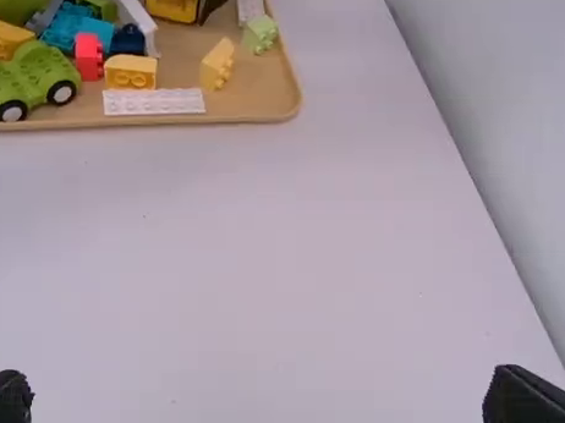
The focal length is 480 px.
Measure how far the white plate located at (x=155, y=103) is from the gripper's fingertips.
(A) 41 centimeters
(B) 12 centimeters
(C) 22 centimeters
Answer: (A)
